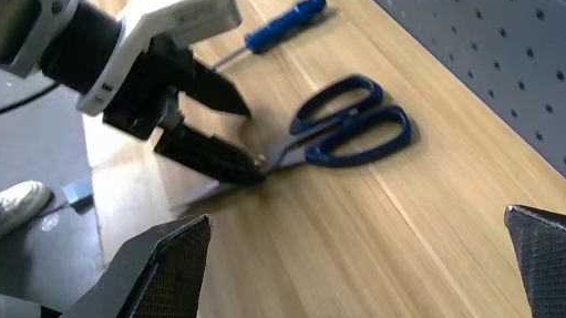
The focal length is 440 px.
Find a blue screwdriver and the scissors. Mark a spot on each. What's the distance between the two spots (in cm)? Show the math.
Blue screwdriver: at (265, 37), depth ≈ 40.3 cm
Scissors: at (311, 141), depth ≈ 32.7 cm
Offset in the image plane ≈ 11.5 cm
Depth offset = 40.3 - 32.7 = 7.6 cm
Total distance = sqrt(offset in the image plane^2 + depth offset^2) = sqrt(11.5^2 + 7.6^2) = 13.8 cm
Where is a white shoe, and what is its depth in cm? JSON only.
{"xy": [21, 202], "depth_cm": 114.9}
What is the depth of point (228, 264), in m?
0.279
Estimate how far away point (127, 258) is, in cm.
7.4
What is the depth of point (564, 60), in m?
0.230
